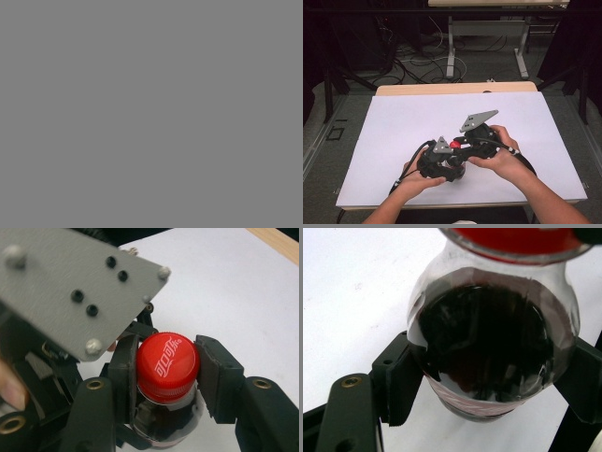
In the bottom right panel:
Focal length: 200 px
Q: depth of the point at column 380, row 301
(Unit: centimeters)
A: Roughly 25.5 centimeters.
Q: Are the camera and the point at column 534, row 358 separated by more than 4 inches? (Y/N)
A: N
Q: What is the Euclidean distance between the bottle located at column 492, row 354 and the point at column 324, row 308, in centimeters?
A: My estimate is 25.1 centimeters.
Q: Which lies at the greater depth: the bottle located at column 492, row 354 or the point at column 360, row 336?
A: The point at column 360, row 336 is farther.
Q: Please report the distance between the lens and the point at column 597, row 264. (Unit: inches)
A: Maybe 10.4 inches.
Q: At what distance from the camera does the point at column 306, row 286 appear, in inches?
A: The depth is 10.6 inches.
